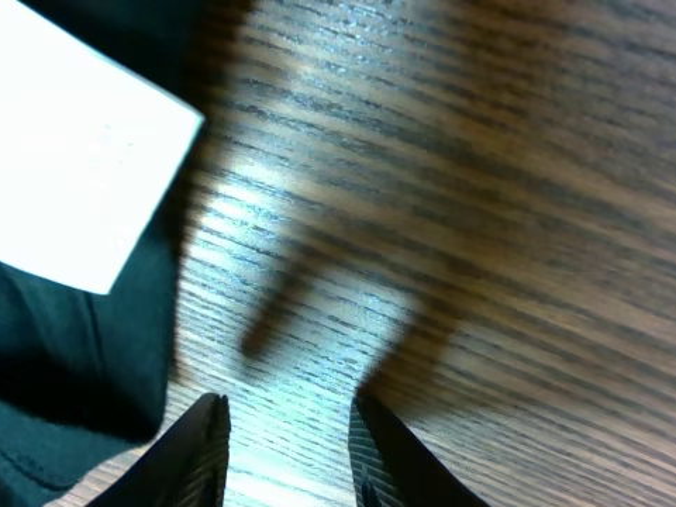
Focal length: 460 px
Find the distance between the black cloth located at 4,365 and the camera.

around 4.6 inches

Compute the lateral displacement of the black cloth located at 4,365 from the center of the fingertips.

left: 2.9 inches

